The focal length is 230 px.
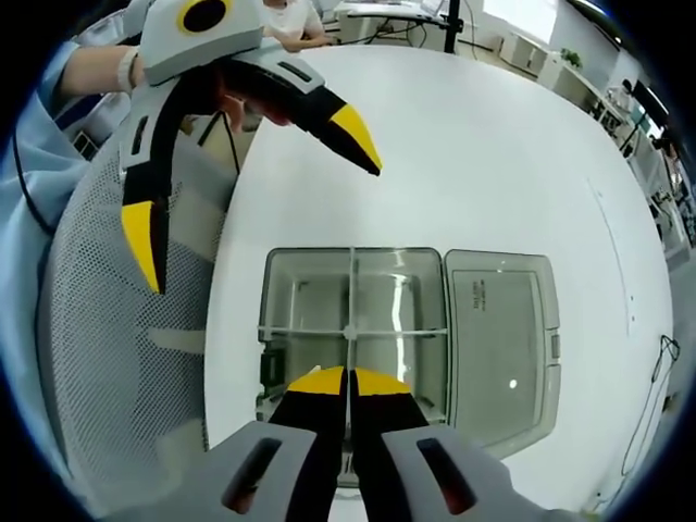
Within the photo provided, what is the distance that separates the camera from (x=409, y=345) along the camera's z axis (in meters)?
0.164

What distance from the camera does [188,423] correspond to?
0.162 meters

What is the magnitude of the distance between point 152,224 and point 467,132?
1.131ft

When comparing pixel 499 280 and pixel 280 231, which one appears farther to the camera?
pixel 280 231

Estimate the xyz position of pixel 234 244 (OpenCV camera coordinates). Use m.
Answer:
(-0.112, -0.022, 0.205)

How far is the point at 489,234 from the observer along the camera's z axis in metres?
0.192

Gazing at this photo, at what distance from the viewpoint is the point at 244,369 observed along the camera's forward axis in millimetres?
165

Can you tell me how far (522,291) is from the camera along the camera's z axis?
0.148m

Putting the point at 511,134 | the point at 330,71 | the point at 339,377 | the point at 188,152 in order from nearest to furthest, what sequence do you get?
1. the point at 339,377
2. the point at 188,152
3. the point at 511,134
4. the point at 330,71

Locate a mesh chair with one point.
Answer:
(140,360)

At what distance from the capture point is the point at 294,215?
0.210 metres

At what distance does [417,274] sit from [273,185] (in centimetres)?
17.0

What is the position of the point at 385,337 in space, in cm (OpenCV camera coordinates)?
(2.8, 5.4, 16.8)

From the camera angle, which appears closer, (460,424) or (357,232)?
(460,424)

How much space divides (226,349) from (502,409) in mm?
231

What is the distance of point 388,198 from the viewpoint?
21.0cm

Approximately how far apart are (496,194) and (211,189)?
12.39 inches

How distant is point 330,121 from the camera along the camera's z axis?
115 mm

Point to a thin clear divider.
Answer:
[350,285]

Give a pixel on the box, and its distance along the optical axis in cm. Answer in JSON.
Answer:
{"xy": [269, 327], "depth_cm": 13.3}
